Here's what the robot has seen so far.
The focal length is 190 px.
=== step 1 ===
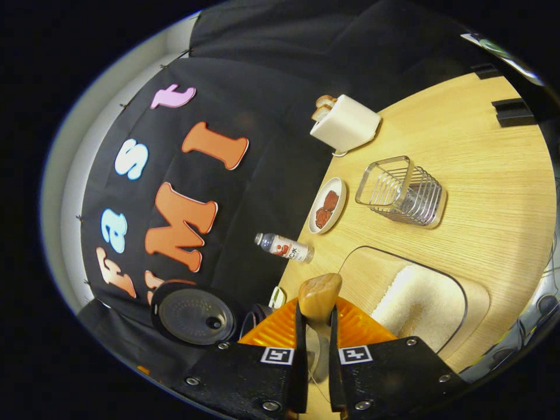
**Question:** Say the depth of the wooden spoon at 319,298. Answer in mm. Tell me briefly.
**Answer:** The wooden spoon at 319,298 sits about 99mm away.

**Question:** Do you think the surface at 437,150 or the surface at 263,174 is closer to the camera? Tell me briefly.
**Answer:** The surface at 437,150 is closer.

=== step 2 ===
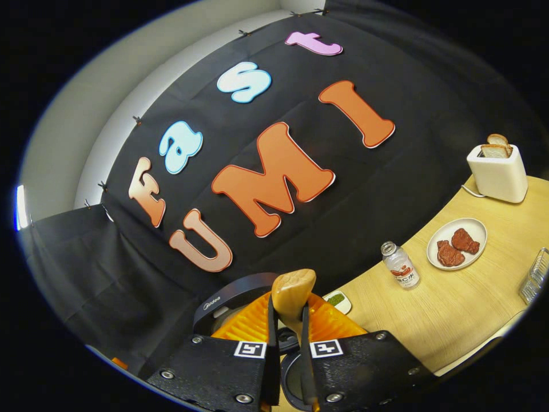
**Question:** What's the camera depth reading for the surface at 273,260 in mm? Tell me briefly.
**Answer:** It's roughly 703mm from the lens.

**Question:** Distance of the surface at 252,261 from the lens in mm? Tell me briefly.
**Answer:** It's roughly 723mm from the lens.

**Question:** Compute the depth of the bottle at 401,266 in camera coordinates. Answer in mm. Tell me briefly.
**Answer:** I'd say 353mm.

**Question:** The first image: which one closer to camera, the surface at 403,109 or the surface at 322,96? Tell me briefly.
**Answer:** That would be the surface at 403,109.

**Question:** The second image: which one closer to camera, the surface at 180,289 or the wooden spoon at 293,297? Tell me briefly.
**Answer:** Going with the wooden spoon at 293,297.

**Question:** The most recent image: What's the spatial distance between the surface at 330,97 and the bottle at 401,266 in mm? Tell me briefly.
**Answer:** 649mm or so.

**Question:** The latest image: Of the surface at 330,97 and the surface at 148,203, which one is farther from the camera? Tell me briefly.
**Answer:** It's the surface at 148,203.

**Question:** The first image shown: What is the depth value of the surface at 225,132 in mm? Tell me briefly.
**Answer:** Roughly 748mm from the viewpoint.

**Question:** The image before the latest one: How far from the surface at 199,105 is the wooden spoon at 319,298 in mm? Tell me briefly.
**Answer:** 984mm or so.

